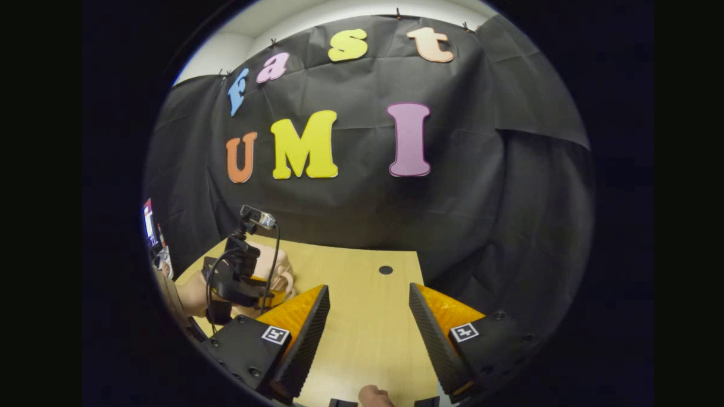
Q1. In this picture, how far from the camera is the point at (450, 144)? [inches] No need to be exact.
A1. The depth is 26 in.

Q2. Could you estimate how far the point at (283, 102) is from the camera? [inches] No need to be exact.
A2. Around 30 in.

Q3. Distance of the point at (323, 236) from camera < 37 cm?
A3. No.

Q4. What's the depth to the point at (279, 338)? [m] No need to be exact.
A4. Looks like 0.06 m.

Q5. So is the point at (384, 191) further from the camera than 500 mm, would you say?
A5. Yes.

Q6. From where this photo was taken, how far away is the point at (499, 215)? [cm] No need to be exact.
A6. Depth: 69 cm.

